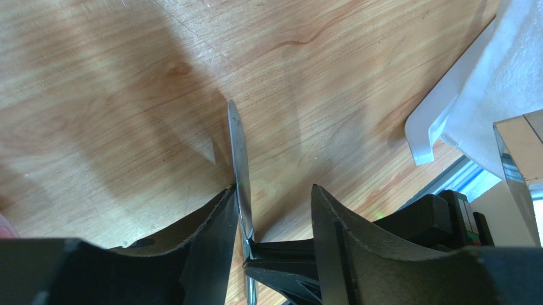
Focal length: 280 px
camera depth of pixel (101,28): 8.2 centimeters
range to pixel (226,42): 10.6 centimeters
camera range to pixel (138,188): 11.8 centimeters
pixel (350,233) distance from lens: 8.3 centimeters
pixel (76,121) observed depth: 9.1 centimeters
pixel (256,51) camera range: 11.5 centimeters
pixel (123,47) depth value: 8.8 centimeters
pixel (138,188) to pixel (256,51) straight line: 7.7 centimeters
